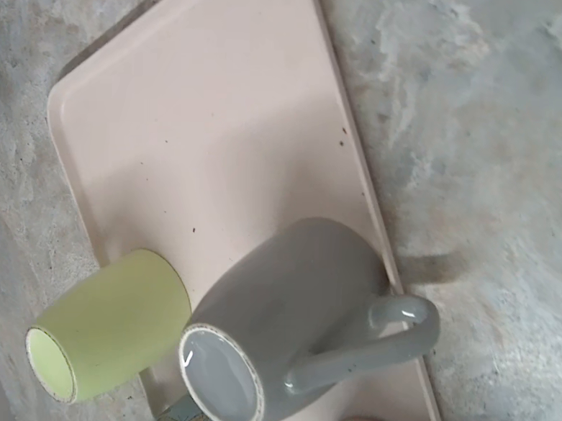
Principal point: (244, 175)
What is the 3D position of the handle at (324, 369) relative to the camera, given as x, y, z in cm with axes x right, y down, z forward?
(4.3, 6.2, 21.2)

